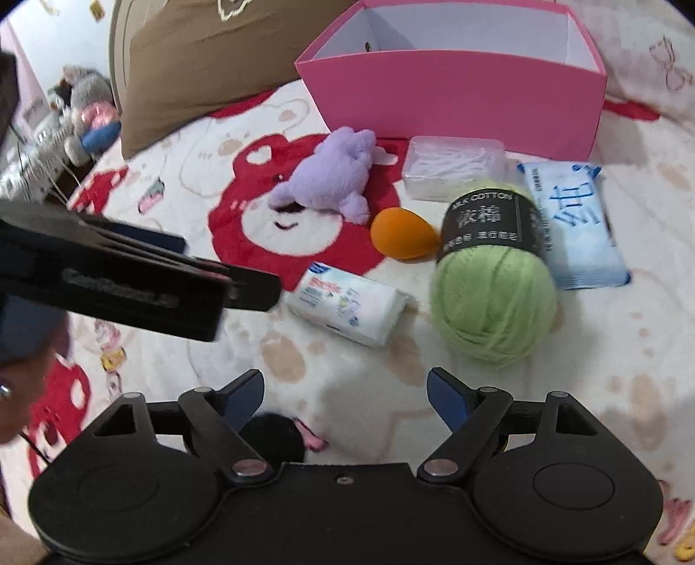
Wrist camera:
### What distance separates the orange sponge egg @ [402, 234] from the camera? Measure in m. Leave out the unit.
0.249

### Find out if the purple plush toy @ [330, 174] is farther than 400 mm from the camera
no

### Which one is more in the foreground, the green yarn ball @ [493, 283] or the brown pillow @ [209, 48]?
green yarn ball

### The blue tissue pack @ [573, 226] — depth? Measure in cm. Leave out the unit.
20.4

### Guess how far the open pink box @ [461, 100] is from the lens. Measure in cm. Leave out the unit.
24.2

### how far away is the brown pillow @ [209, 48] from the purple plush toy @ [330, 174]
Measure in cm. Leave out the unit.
41.0

